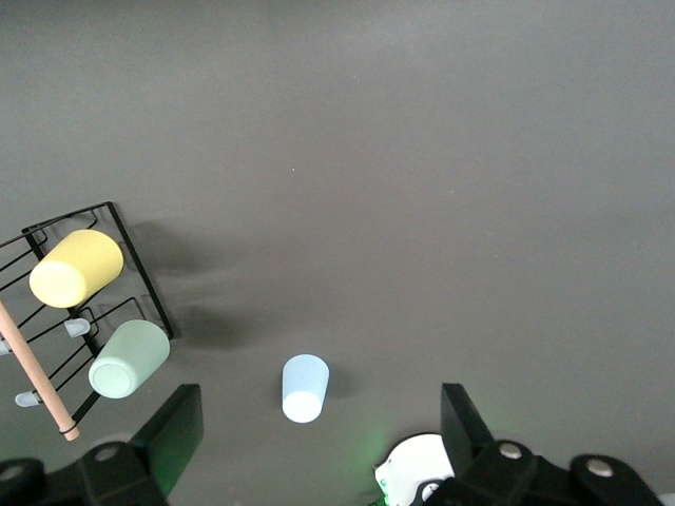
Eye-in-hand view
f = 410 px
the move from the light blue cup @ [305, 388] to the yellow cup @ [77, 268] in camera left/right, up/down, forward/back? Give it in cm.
23.9 cm left, 17.9 cm up, 14.4 cm back
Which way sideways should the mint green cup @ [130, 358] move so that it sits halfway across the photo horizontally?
right
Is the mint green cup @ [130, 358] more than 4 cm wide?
yes
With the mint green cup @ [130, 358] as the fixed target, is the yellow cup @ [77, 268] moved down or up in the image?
down
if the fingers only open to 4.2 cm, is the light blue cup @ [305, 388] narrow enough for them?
no
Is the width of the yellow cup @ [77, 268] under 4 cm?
no
